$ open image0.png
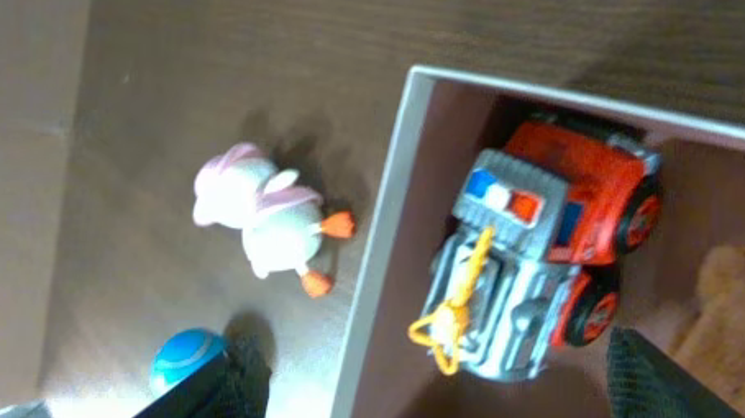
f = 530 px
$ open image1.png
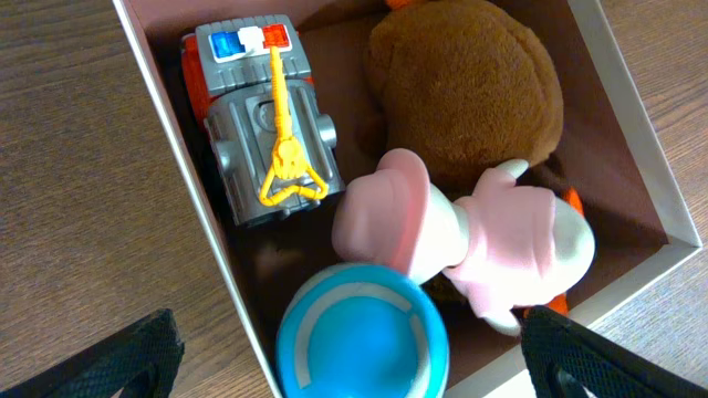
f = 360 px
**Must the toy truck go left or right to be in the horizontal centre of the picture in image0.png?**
left

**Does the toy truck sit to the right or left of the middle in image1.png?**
left

